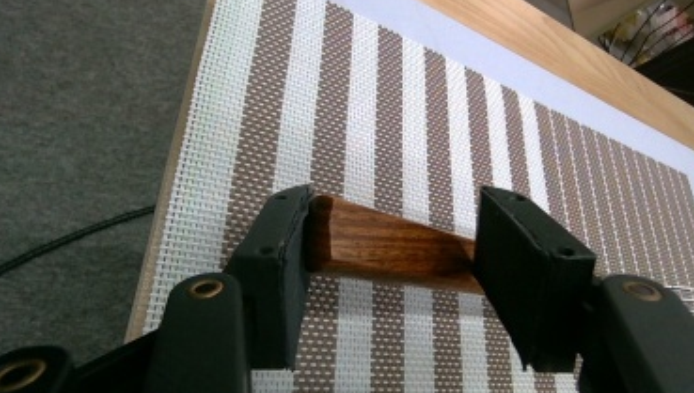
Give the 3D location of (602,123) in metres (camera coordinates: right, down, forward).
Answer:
(0.148, -0.042, 0.230)

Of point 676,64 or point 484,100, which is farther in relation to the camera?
point 676,64

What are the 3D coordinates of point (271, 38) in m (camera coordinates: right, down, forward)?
(-0.025, -0.053, 0.138)

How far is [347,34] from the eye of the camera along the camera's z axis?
15.5 centimetres

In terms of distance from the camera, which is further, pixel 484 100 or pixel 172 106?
pixel 172 106

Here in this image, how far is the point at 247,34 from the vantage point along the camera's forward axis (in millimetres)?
134

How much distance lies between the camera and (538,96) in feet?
0.672

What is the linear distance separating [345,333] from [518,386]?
0.228ft

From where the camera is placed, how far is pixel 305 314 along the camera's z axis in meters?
0.114

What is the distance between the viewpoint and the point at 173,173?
0.111 meters

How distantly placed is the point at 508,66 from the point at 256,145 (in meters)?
0.141

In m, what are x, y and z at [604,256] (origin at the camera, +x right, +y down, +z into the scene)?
(0.122, 0.028, 0.188)

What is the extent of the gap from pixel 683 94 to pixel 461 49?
5.332 ft

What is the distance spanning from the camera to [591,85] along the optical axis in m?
0.285

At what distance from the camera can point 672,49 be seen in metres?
1.323

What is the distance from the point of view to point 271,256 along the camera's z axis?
0.069 metres

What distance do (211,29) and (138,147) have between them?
28.99 inches

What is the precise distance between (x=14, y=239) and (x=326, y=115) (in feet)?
2.397

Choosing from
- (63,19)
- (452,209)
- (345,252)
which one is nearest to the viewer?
(345,252)

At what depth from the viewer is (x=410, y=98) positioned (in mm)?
160

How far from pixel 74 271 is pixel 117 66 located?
1.306 feet

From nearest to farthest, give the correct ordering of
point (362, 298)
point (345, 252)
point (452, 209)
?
point (345, 252) < point (362, 298) < point (452, 209)
